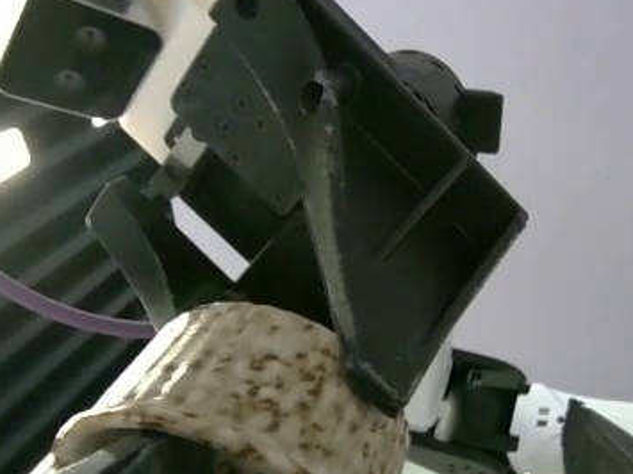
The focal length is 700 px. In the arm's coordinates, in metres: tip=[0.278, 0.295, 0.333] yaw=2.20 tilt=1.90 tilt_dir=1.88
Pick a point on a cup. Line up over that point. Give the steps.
Cup: pixel (252, 460)
Where the gripper would land: (386, 420)
Offset right in the image: about -0.032 m
Offset up in the image: about -0.014 m
Image right, in the arm's axes = (cos(yaw), sin(yaw)) = (cos(2.20), sin(2.20)) = (-0.589, 0.808)
Image up, in the arm's axes = (-sin(yaw), cos(yaw)) = (-0.808, -0.589)
Move = offset right * image right + offset up * image up = -0.032 * (-0.589, 0.808) + (-0.014) * (-0.808, -0.589) = (0.030, -0.018) m
New position = tip + move = (0.278, 0.295) + (0.030, -0.018) = (0.308, 0.277) m
Distance to move = sqrt(0.030^2 + (-0.018)^2) = 0.035 m
Lined up before the move (within 0.02 m)? 0.035 >= 0.02, so no
